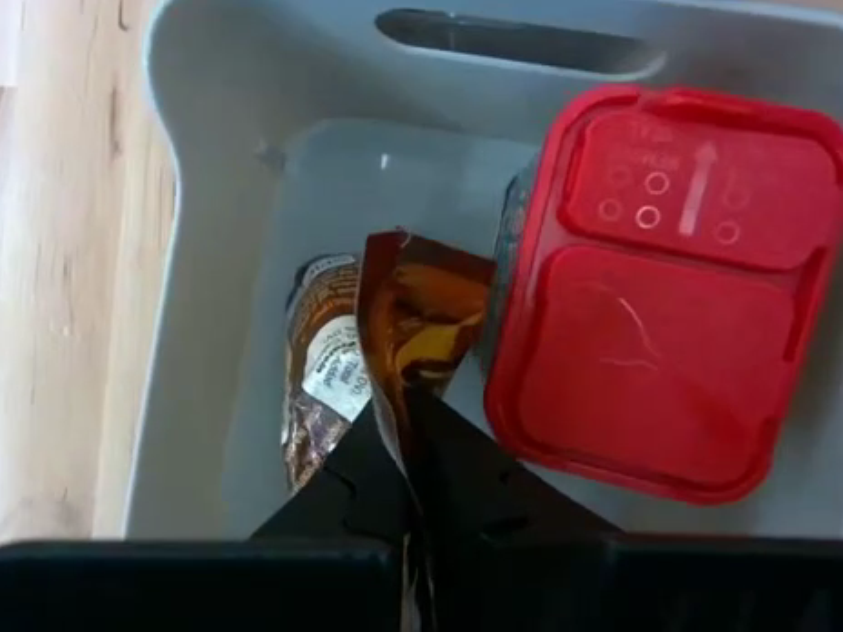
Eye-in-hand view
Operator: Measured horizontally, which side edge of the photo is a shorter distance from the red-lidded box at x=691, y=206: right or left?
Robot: right
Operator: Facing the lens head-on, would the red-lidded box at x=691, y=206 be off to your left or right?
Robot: left
